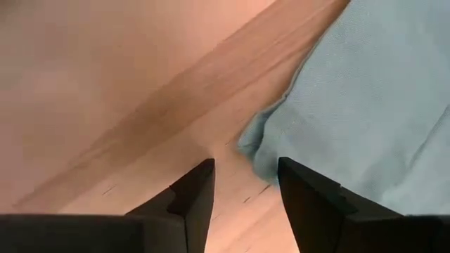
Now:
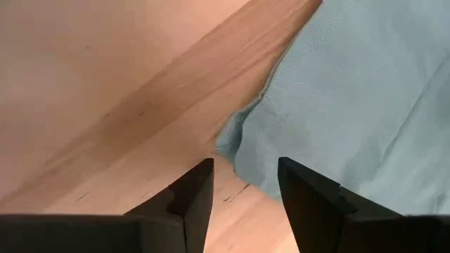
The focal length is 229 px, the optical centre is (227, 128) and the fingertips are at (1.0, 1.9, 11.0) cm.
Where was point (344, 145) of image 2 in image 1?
[367, 149]
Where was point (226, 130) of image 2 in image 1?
[248, 130]
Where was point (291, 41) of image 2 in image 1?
[318, 40]
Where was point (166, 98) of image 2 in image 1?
[190, 97]
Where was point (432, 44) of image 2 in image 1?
out of view
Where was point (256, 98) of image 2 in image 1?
[279, 99]
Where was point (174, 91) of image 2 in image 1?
[198, 90]
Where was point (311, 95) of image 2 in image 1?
[335, 97]
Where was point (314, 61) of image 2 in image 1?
[340, 61]
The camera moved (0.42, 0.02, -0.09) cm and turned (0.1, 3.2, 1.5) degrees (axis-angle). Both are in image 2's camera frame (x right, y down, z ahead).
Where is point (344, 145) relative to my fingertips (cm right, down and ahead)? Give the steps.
In image 1: (367, 149)
Lens distortion: small
With the camera's turn undone = (367, 149) rotated by (-0.1, -3.2, -1.5) degrees = (350, 145)
Shift in x = 350 - 344 = 6 px, too small to triangulate
Depth ≈ 14.2 cm
Right of the camera = (x - centre x) · depth / focal length = (344 - 227) · 14.2 / 229 = 7.3 cm
Down from the camera = (y - centre y) · depth / focal length = (145 - 128) · 14.2 / 229 = 1.1 cm
Offset = (right, down, depth) - fingertips = (7.3, 1.1, 14.2) - (1.0, 1.9, 11.0) = (6.3, -0.8, 3.2) cm
Between the fingers? no
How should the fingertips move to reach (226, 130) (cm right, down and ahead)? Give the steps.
In image 1: (248, 130)
Lens distortion: small
With the camera's turn undone = (248, 130) rotated by (-0.1, -3.2, -1.5) degrees = (235, 130)
Shift in x = 235 - 226 = 9 px, too small to triangulate
Depth ≈ 10.7 cm
Right of the camera = (x - centre x) · depth / focal length = (226 - 227) · 10.7 / 229 = 0.0 cm
Down from the camera = (y - centre y) · depth / focal length = (130 - 128) · 10.7 / 229 = 0.1 cm
Offset = (right, down, depth) - fingertips = (0.0, 0.1, 10.7) - (1.0, 1.9, 11.0) = (-1.0, -1.8, -0.3) cm
Between the fingers? no
